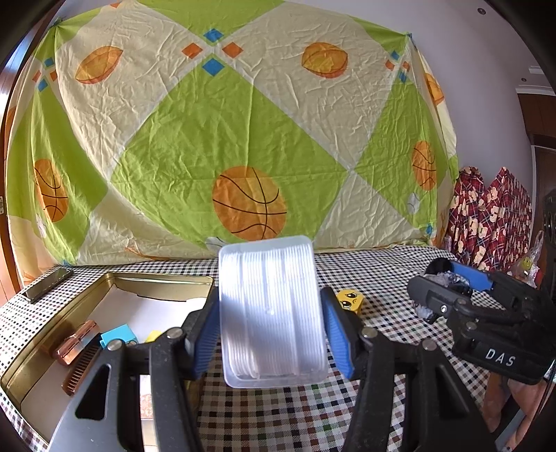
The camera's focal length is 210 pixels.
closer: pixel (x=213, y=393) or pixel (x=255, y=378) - Pixel (x=255, y=378)
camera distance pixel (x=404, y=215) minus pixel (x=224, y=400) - 38.5 centimeters
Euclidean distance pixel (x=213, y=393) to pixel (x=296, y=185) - 39.9 centimeters
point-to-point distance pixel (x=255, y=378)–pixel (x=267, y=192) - 37.9 centimeters
